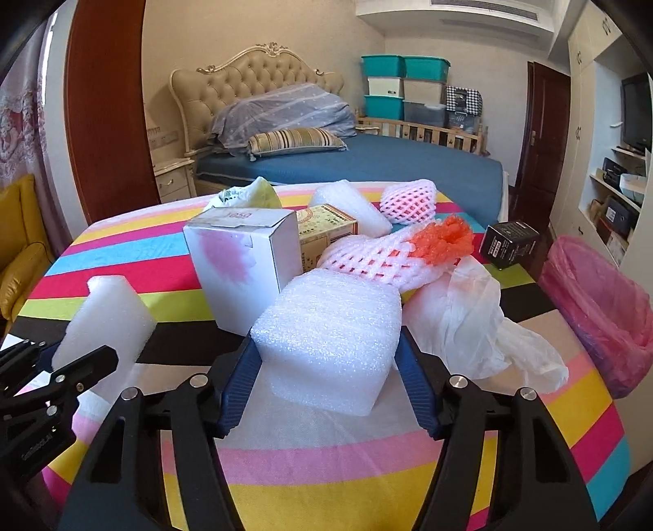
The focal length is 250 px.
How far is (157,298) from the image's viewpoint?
8.29 inches

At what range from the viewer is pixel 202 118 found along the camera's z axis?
1492mm

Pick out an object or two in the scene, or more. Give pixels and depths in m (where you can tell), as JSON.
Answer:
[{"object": "thick foam block", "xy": [331, 335], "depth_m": 0.103}, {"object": "small black box", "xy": [510, 243], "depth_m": 0.219}, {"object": "yellowish printed box", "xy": [327, 229], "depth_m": 0.206}, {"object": "pink bag", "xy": [604, 311]}, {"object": "crumpled white plastic bag", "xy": [469, 323], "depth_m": 0.118}]

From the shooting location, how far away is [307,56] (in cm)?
201.3

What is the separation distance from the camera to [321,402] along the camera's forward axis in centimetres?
12.7

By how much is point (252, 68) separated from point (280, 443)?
2451 millimetres

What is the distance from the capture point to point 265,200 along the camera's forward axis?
198mm

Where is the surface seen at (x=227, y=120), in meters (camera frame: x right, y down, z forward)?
(-0.678, -0.991, 1.364)

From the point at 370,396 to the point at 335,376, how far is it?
0.074 feet

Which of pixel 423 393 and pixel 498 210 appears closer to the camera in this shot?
pixel 423 393

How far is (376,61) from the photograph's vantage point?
98.08 inches

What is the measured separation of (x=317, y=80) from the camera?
7.212 ft

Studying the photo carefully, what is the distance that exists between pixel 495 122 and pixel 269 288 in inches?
161.86

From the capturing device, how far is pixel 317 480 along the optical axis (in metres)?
0.10

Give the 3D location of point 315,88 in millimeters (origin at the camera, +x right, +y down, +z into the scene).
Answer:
(-117, -1561, 1765)

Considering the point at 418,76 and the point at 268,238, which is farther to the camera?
the point at 418,76

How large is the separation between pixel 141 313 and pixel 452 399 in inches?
7.73
